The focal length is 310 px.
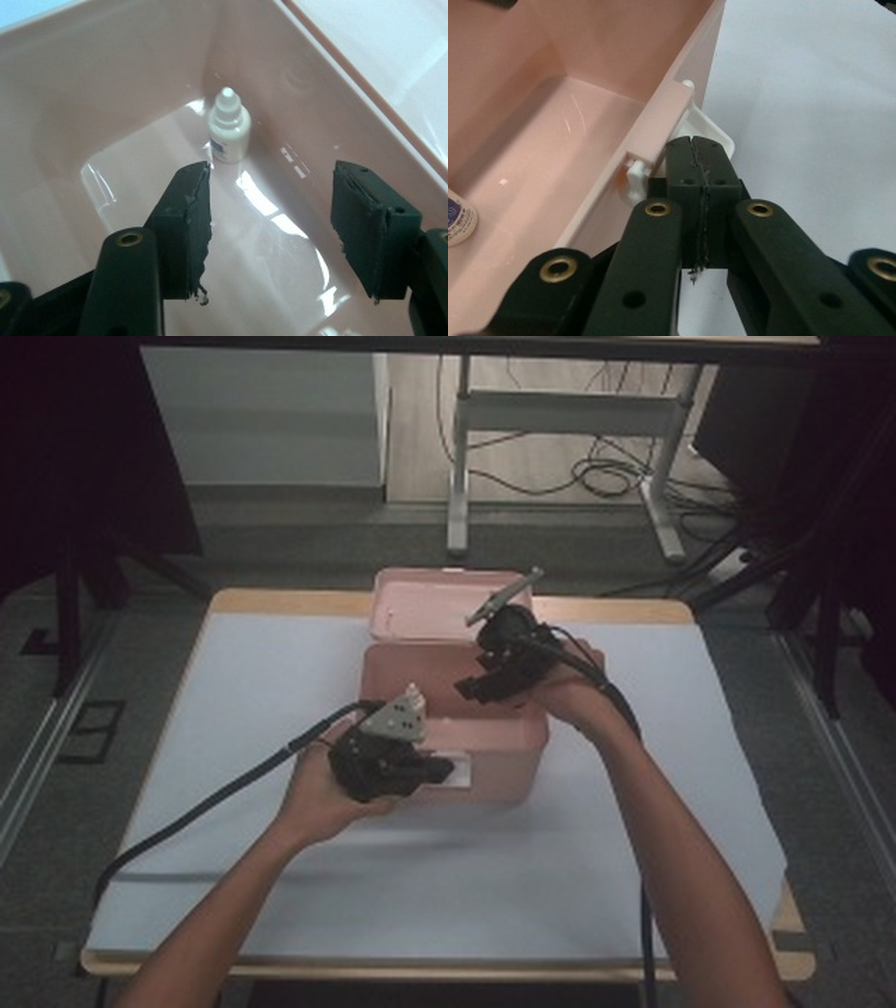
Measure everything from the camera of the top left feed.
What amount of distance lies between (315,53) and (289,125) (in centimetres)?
7.3

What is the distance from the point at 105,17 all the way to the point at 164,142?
0.371 ft

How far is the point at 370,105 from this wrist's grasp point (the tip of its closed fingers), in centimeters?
6.4

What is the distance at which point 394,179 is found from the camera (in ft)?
0.470

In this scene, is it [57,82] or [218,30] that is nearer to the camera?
[57,82]

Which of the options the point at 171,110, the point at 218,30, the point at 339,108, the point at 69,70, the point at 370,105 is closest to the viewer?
the point at 370,105

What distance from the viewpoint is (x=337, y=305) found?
21.8 centimetres

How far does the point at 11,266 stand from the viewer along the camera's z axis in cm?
11.3

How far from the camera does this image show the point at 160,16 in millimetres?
182

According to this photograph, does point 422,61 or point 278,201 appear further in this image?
point 278,201

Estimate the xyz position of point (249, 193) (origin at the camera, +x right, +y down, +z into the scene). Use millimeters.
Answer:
(21, 21, 246)

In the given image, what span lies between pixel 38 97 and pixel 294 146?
16.6 cm

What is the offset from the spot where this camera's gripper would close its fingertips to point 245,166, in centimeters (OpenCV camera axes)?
(0.2, -0.7, 14.2)

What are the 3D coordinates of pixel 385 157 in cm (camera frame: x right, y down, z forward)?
(7.8, -0.5, 14.1)

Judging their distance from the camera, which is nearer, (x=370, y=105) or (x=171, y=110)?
(x=370, y=105)

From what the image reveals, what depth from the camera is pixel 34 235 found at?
0.142m

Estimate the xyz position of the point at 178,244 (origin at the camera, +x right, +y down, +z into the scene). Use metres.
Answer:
(-0.011, 0.018, 0.073)

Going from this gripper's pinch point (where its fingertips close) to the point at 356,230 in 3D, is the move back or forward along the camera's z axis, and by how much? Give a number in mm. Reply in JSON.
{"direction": "back", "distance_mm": 30}

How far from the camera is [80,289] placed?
66mm

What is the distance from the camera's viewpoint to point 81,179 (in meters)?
0.252

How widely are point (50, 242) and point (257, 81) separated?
6.32 inches

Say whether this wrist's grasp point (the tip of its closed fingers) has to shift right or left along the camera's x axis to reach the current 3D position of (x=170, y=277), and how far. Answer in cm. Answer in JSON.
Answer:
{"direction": "left", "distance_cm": 3.0}

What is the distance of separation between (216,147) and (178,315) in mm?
123

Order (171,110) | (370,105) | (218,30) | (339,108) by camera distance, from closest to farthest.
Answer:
1. (370,105)
2. (339,108)
3. (218,30)
4. (171,110)

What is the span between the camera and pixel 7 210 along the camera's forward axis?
133 millimetres

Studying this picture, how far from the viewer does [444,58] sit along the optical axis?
0.188 metres
